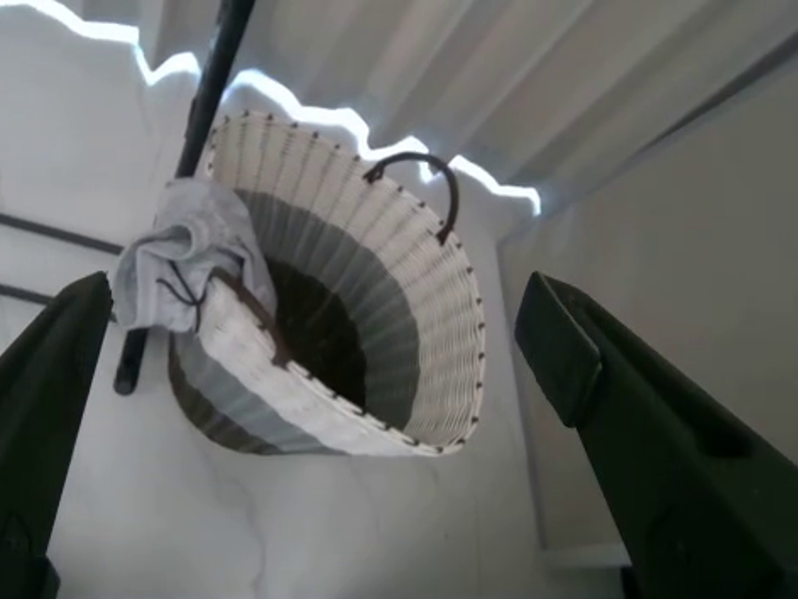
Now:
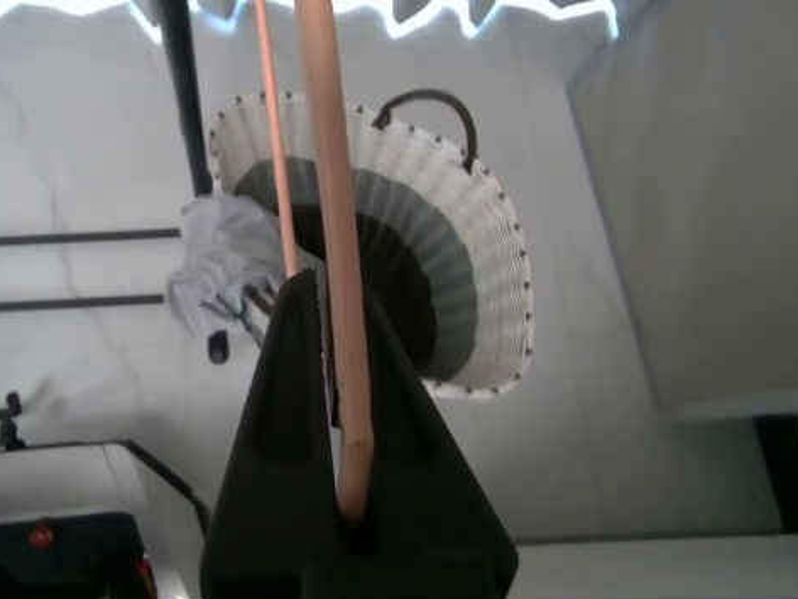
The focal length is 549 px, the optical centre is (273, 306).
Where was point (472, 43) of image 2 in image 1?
[426, 184]
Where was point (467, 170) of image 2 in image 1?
[440, 241]
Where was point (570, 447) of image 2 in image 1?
[459, 576]
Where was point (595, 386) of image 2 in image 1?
[489, 517]
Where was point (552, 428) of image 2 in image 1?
[444, 551]
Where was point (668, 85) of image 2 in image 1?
[583, 258]
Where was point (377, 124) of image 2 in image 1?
[369, 177]
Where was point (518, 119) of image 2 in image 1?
hidden
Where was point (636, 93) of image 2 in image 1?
[555, 260]
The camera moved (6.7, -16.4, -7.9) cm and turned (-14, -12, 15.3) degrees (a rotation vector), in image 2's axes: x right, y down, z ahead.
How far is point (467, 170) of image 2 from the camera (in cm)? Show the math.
In image 1: (440, 241)
Lens distortion: small
Corrected for the turn = (440, 241) rotated by (14, 12, -15.3) degrees = (546, 18)
Disparity in y = 18 - 170 = -152 px
Pixels from centre = 18 - 306 = -288 px
Depth = (focal length * move down - pixels from centre * move ahead) / disparity = (549 * (-16.4) - (-288) * (-7.9)) / (-152) = (-9003.6 - 2275.2) / (-152) = -11278.8 / (-152) = 74.2 cm
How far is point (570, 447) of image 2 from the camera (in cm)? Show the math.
In image 1: (459, 576)
Lens distortion: small
Corrected for the turn = (459, 576) rotated by (14, 12, -15.3) degrees = (629, 371)
Disparity in y = 371 - 447 = -76 px
Pixels from centre = 371 - 306 = 65 px
Depth = (focal length * move down - pixels from centre * move ahead) / disparity = (549 * (-16.4) - 65 * (-7.9)) / (-76) = (-9003.6 - (-513.5)) / (-76) = -8490.1 / (-76) = 111.7 cm
